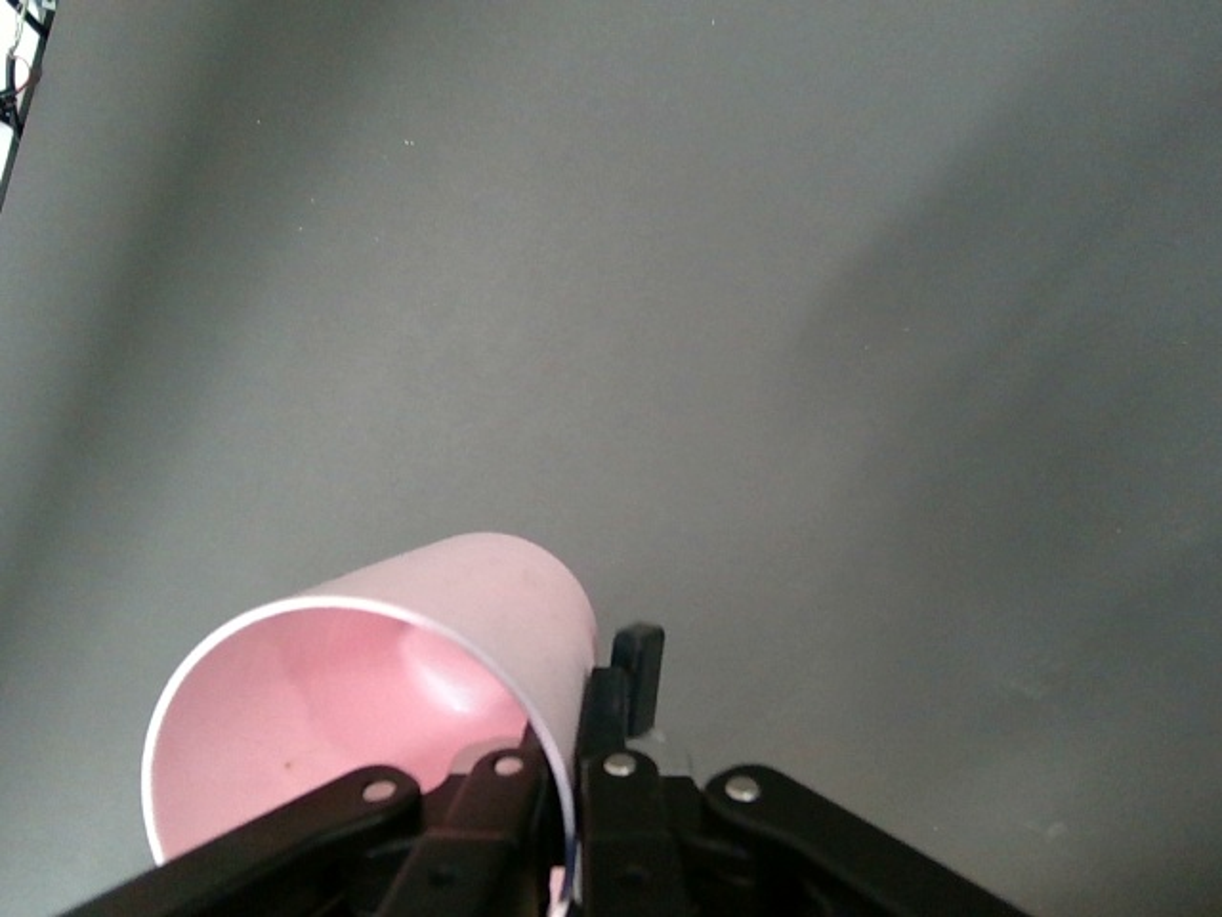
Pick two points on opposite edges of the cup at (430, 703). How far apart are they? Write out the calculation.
Real size ≈ 7.6 cm
Endpoints: (165, 689), (578, 712)
Size in the image = √((578 - 165)² + (712 - 689)²) = 414 px
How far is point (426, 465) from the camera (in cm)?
57.9
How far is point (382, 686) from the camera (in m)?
0.199
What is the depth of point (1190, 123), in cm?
41.9
